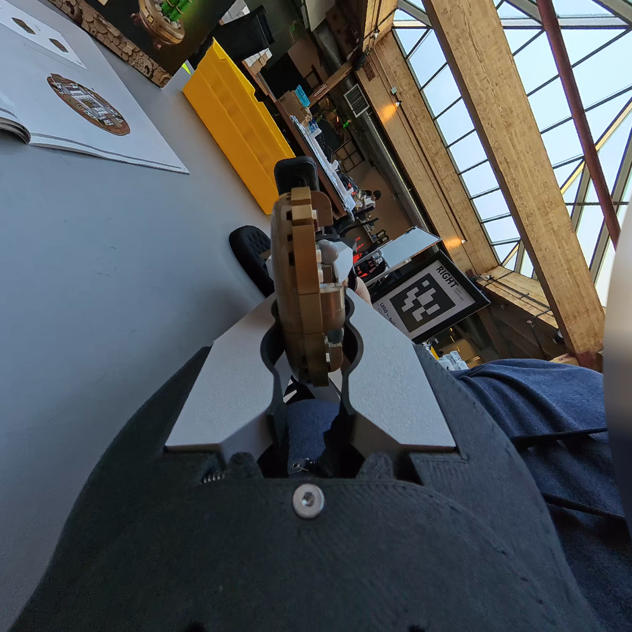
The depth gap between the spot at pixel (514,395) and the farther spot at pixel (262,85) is 3.0 m.
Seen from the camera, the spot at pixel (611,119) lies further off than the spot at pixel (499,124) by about 1.0 m.
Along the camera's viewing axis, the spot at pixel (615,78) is 4.4 m out.
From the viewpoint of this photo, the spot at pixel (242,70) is 2.9 m away.
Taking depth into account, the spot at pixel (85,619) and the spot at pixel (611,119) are 7.8 m apart.
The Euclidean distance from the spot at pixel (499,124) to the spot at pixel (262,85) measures 3.2 m.
